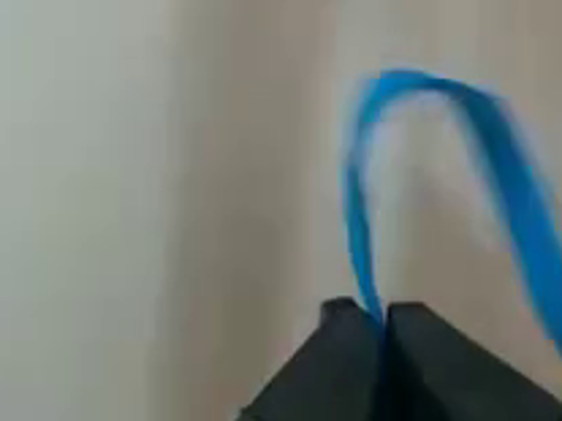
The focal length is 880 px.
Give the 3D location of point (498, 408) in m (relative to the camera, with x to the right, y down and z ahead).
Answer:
(0.019, 0.017, 0.076)

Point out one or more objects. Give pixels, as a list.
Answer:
- blue rubber band (514, 205)

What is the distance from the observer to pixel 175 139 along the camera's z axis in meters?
0.168

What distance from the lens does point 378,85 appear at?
0.538 feet

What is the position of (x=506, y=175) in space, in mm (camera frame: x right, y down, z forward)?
(41, -7, 160)

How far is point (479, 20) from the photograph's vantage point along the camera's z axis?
6.41 inches

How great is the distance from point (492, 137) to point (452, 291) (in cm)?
2.9

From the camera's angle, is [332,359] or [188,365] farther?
[188,365]

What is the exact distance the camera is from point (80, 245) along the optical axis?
0.169m

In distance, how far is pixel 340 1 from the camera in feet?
0.545

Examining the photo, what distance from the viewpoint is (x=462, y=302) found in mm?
160

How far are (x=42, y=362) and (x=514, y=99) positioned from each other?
0.332 ft

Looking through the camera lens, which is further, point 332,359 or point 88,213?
point 88,213

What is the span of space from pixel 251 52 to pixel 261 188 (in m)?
0.026

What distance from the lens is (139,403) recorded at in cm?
16.5

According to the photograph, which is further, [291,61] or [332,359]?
[291,61]

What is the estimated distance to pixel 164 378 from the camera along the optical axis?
165mm

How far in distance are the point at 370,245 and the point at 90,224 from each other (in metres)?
0.053
